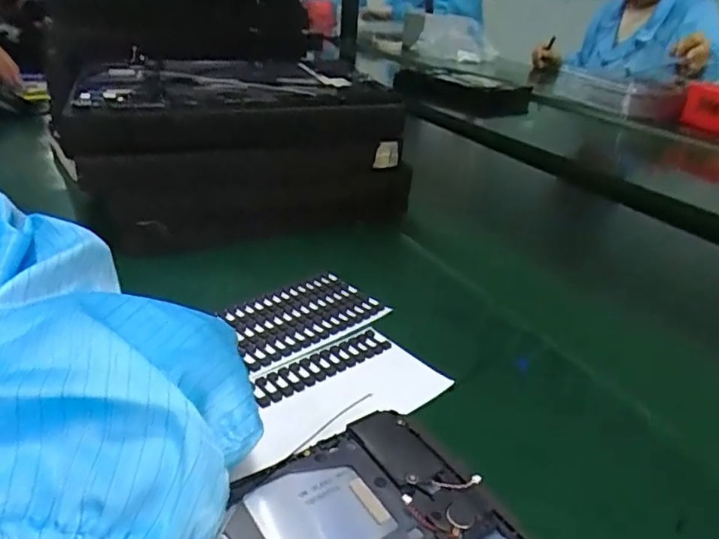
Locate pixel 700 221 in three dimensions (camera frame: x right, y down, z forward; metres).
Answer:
(0.350, -0.049, 0.561)

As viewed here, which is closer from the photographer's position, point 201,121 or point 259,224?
point 201,121

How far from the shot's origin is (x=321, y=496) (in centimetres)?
20.3

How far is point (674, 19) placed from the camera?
56.30 inches

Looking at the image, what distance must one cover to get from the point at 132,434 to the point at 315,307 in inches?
8.31

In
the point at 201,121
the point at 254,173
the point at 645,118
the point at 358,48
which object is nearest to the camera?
the point at 201,121

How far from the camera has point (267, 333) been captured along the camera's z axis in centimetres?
33.0

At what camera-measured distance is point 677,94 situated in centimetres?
94.8

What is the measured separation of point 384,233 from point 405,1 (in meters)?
1.581

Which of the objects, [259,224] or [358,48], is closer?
[259,224]

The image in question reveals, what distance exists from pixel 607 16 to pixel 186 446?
5.696ft

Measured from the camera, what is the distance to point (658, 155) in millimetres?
917

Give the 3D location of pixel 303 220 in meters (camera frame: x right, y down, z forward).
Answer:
(-0.049, -0.042, 0.477)

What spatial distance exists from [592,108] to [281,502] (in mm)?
1023

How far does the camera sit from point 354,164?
451mm

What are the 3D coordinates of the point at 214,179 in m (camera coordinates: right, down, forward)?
(-0.113, -0.070, 0.424)

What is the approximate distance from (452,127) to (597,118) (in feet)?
1.125

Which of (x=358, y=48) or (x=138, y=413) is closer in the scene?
(x=138, y=413)

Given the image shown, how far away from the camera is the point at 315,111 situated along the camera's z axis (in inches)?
16.32

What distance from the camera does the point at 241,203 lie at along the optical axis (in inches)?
17.62

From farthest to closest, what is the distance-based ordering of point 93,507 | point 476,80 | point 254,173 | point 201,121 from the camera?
point 476,80 > point 254,173 > point 201,121 > point 93,507

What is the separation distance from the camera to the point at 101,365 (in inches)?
6.17

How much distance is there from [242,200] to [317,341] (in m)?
0.172
